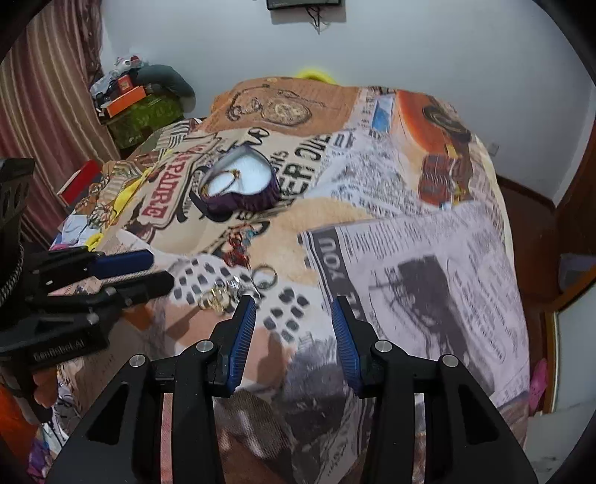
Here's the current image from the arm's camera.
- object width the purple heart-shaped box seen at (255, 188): 10.0 cm.
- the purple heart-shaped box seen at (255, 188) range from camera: 26.9 cm.
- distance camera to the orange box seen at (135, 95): 98.9 cm.
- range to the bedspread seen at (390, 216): 24.5 cm.
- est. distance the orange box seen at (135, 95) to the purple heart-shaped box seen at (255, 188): 150.3 cm.
